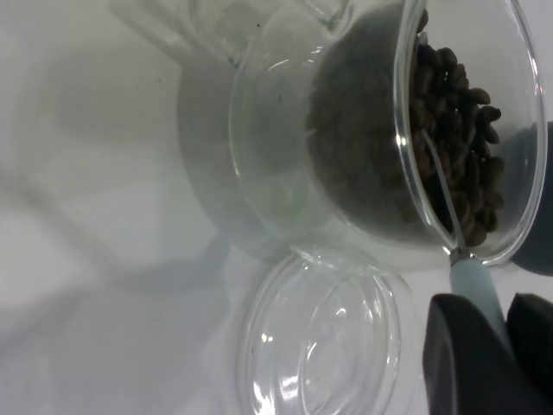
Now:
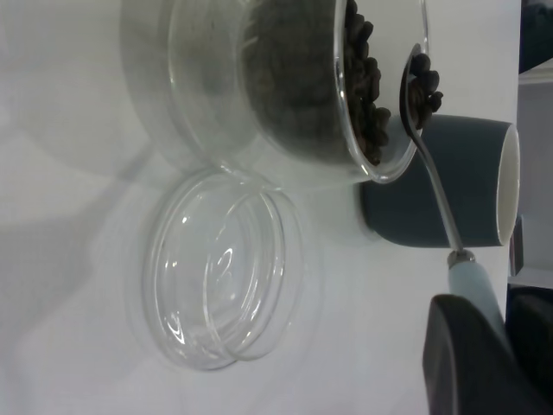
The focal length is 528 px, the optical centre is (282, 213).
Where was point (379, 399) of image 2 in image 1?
out of view
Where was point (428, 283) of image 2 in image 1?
out of view
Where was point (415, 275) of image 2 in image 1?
out of view
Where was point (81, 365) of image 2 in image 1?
out of view
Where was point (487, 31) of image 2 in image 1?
out of view
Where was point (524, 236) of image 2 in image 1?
out of view
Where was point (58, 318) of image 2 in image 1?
out of view
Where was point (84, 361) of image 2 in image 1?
out of view
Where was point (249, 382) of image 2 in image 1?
out of view
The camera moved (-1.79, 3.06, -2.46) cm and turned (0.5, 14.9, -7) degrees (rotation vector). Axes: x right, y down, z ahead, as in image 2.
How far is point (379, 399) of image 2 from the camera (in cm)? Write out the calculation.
In image 1: out of view, so can't triangulate
Depth ~ 43.3 cm
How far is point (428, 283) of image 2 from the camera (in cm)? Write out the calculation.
In image 1: out of view, so can't triangulate
Depth ~ 51.5 cm
